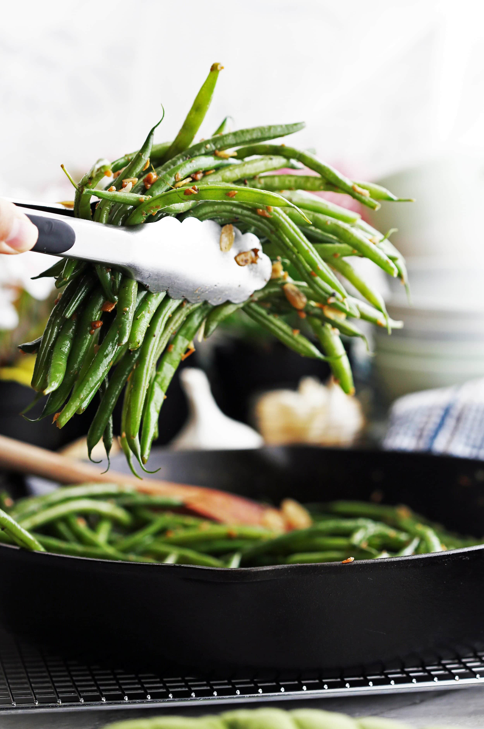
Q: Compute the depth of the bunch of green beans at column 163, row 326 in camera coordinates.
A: 16.8 inches
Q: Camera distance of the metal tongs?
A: 15.5 inches
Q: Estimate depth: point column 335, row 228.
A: 17.5 inches
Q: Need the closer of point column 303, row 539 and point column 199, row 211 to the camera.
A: point column 199, row 211
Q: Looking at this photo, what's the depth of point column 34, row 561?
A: 17.3 inches
